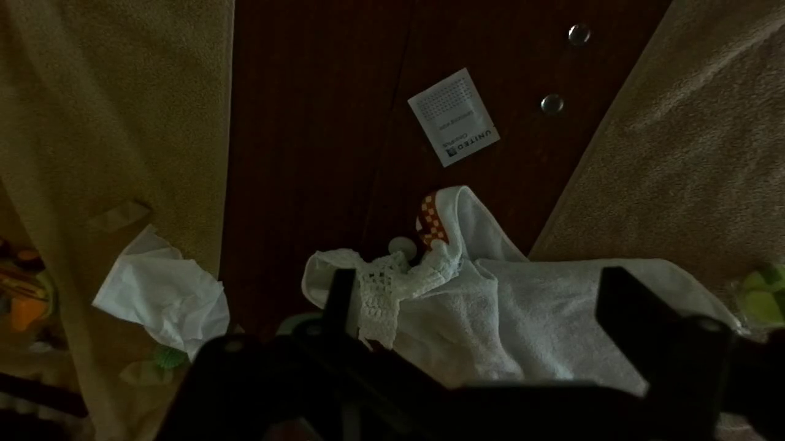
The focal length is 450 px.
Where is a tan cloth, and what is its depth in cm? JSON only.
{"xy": [693, 152], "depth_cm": 44.5}
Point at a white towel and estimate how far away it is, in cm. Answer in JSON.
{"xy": [534, 316], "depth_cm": 53.0}
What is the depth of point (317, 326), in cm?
11.5
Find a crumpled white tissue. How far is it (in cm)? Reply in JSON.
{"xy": [166, 293], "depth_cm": 52.6}
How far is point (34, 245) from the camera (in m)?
0.520
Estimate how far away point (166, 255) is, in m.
0.521
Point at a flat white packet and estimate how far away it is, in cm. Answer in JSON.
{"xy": [453, 117], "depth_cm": 45.0}
